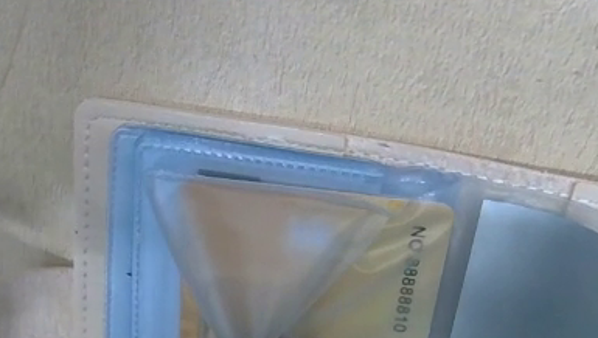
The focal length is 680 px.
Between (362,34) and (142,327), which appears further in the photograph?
(142,327)

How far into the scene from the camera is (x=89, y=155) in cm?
15.0

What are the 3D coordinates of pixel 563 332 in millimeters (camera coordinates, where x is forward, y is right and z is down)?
(140, 55, 34)

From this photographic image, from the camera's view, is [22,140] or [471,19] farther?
[22,140]

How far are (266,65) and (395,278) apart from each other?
5.1 cm

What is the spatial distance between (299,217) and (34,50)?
0.222 ft

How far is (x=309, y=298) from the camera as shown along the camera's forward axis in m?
0.14

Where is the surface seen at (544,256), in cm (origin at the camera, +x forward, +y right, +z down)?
(13.7, 4.9, 1.8)

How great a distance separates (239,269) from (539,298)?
0.06m

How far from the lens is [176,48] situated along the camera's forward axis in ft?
0.46

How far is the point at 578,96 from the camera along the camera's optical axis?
0.13 m

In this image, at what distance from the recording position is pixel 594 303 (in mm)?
138

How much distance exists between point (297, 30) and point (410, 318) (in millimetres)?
63

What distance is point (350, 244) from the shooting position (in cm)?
13.7

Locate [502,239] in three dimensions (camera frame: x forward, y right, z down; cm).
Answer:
(13.8, 4.1, 1.4)

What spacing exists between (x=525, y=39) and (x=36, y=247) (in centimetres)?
11.7

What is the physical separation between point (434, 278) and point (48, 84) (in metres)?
0.09

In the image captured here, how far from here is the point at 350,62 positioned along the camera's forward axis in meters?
0.14

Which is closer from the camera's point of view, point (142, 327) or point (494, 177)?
point (494, 177)

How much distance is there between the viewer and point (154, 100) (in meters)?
0.14

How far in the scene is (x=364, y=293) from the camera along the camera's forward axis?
141mm
